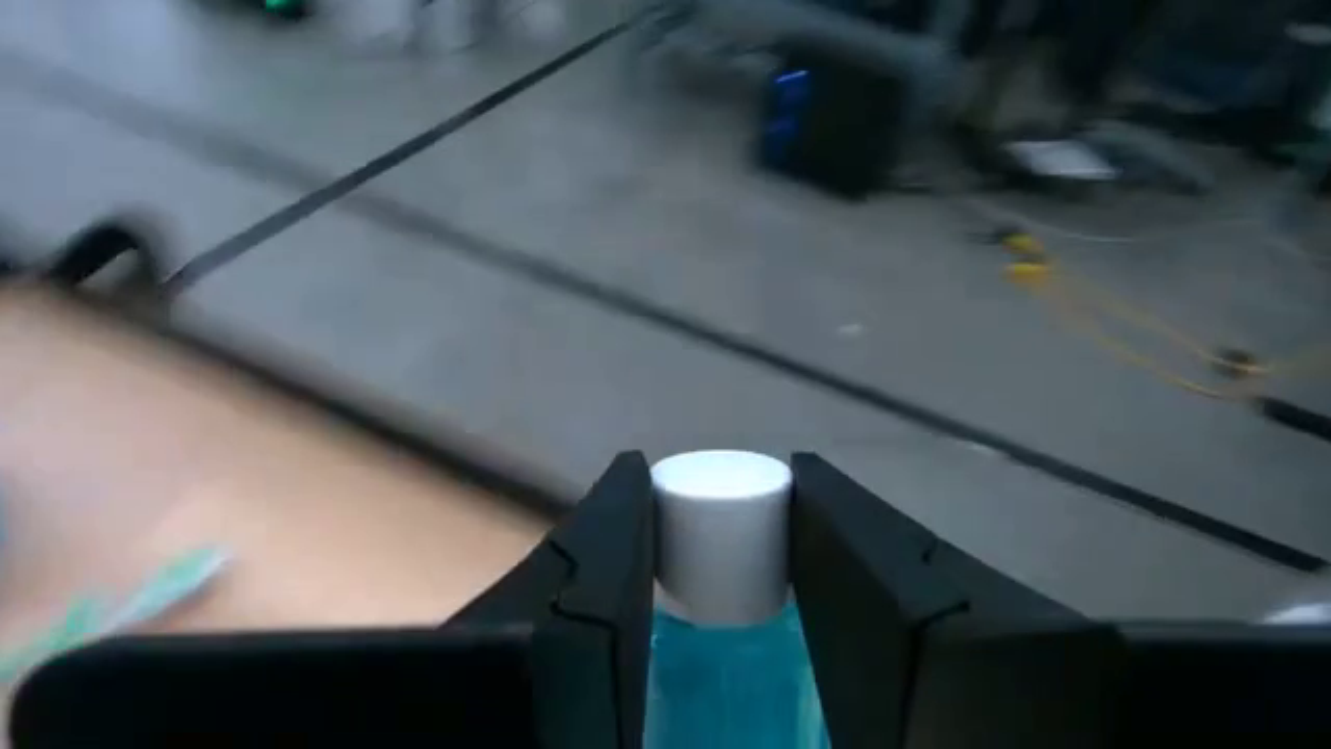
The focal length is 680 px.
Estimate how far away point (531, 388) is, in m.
1.607
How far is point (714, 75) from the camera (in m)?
3.281
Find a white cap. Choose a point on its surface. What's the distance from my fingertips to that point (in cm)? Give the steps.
Where the fingertips would meet: pixel (728, 484), depth ~ 10.9 cm
White cap: pixel (722, 546), depth ~ 9.0 cm
Ahead = object depth - fingertip depth = 9.0 - 10.9 = -1.9 cm
Right of the fingertips ~ -0.3 cm
Down from the fingertips ~ 0.5 cm
Total distance = sqrt(ahead**2 + right**2 + down**2) = sqrt((-1.9)**2 + (-0.3)**2 + 0.5**2) = 2.0 cm
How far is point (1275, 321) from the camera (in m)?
2.546
